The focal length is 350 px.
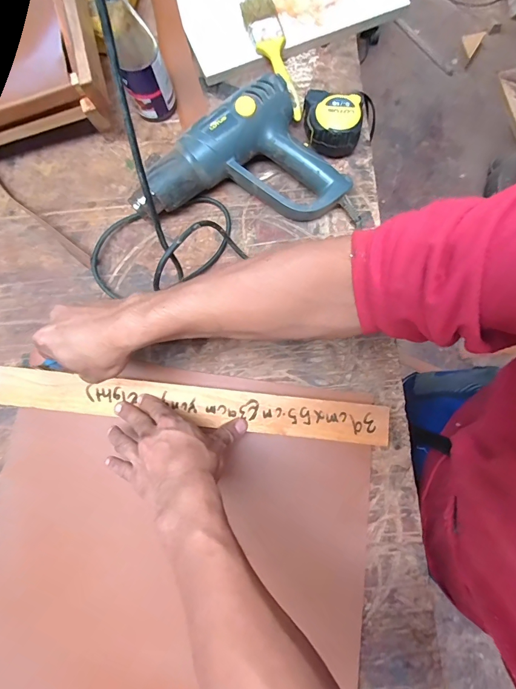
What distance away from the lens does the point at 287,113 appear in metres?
0.466

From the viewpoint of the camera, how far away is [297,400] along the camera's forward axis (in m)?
0.438

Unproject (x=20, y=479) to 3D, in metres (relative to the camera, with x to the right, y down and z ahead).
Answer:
(-0.305, 0.172, 0.483)

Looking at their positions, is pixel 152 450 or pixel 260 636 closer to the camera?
pixel 260 636

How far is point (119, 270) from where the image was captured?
50.7 cm

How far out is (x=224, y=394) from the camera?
444 millimetres

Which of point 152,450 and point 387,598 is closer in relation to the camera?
point 152,450

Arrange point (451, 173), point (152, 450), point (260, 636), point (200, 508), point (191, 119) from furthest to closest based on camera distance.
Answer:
point (451, 173) → point (191, 119) → point (152, 450) → point (200, 508) → point (260, 636)

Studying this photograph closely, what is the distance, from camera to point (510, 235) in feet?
0.617

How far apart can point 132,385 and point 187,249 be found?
7.93 inches

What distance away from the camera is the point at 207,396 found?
1.454 ft

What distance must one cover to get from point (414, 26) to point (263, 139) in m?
1.654

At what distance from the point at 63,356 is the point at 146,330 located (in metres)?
0.090

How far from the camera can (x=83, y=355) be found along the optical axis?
1.086 ft

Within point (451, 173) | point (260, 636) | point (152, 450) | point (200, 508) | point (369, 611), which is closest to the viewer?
point (260, 636)

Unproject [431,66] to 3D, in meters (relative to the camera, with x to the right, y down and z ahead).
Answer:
(0.779, -1.248, 1.485)

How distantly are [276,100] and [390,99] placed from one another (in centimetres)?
146.6

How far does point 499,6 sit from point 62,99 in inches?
77.03

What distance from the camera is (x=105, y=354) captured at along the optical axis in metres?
0.326

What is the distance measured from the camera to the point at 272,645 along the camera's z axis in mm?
222

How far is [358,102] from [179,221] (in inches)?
11.63

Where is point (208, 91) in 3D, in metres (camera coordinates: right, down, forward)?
(-0.076, -0.396, 0.536)
